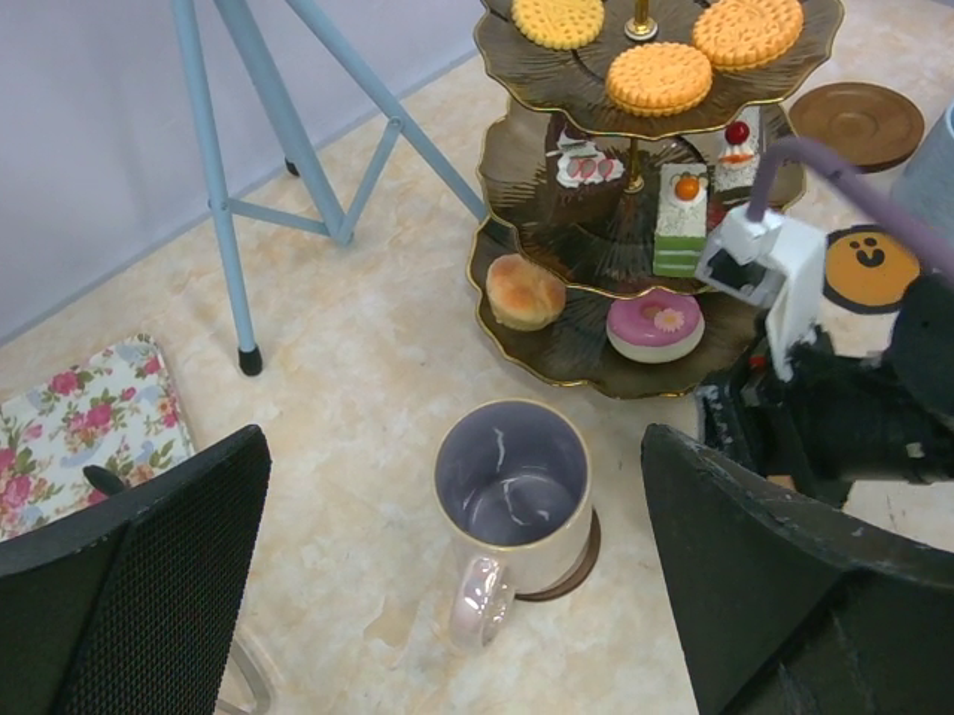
Relative to the pink dome cake, is steering to the right a move away from or toward it?
Toward.
If the gripper must move away from the pink dome cake, should it shift right or left in this view?
Left.
